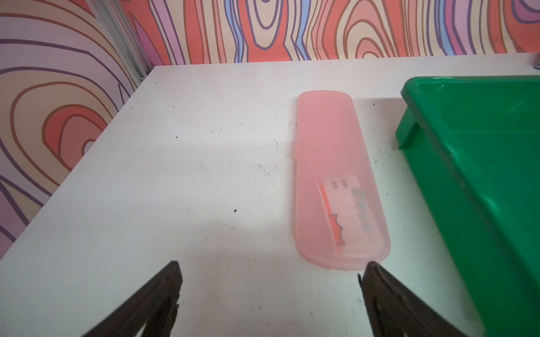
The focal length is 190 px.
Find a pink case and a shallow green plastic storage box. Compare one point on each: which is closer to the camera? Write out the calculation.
Pink case: at (342, 238), depth ≈ 14.9 cm
Shallow green plastic storage box: at (490, 201), depth ≈ 11.3 cm
Comparison: 11.3 < 14.9
Closer: shallow green plastic storage box
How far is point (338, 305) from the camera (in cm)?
13.7
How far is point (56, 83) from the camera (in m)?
0.264
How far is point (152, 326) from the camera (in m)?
0.079
